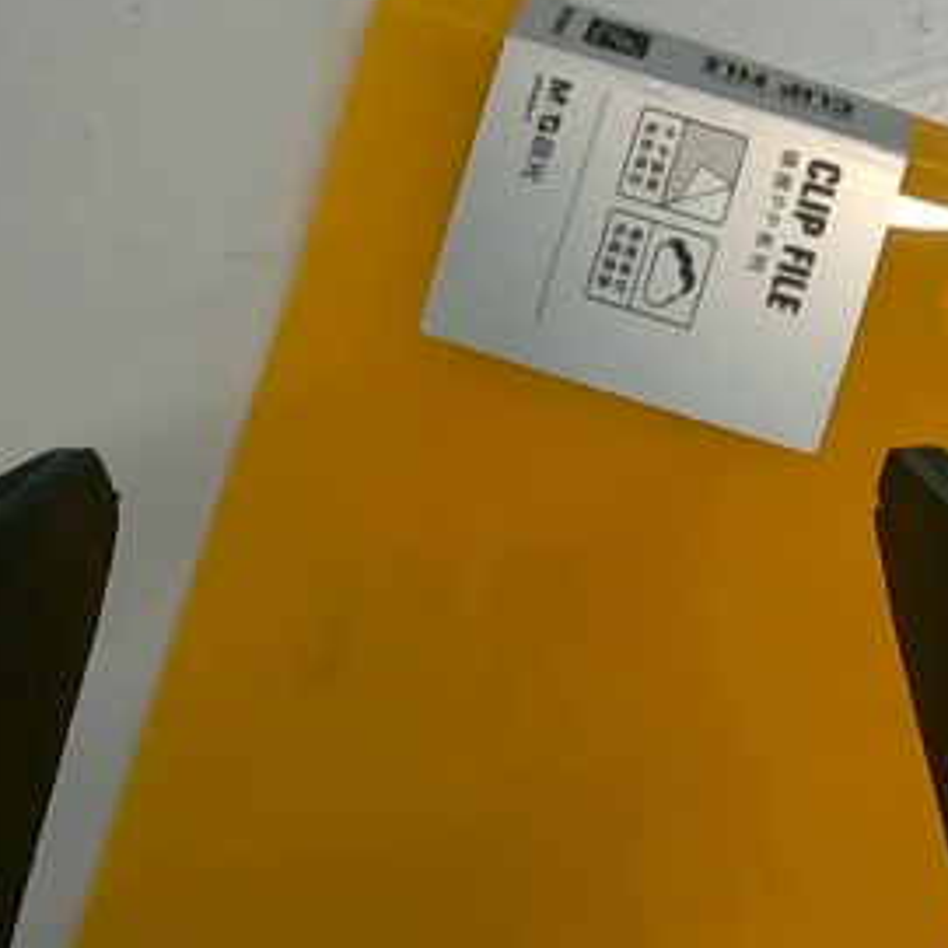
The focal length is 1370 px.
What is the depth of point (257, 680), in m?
0.240
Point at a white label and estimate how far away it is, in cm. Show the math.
Pixel: (666, 229)
Edges: (472, 161), (869, 285)
Size in the image = sqrt((869 - 472)^2 + (285 - 161)^2) = 416 px
Physical size ≈ 6.9 cm
Depth = focal length * physical size / size in the image = 1370 * 6.9 / 416 = 22.7 cm
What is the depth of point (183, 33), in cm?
24.6
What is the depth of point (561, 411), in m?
0.239
